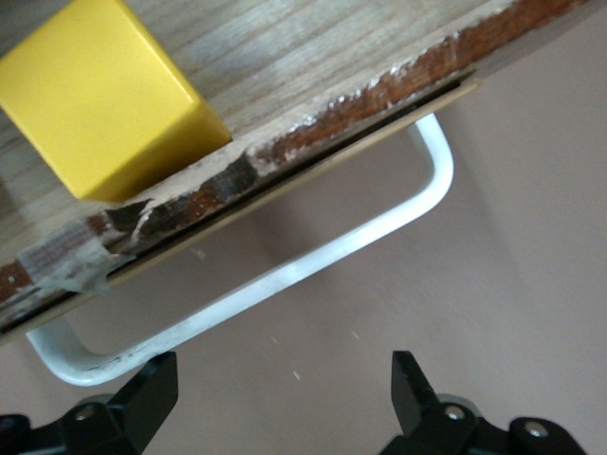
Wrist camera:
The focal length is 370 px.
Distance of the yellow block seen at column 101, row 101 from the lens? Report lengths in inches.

4.5 inches

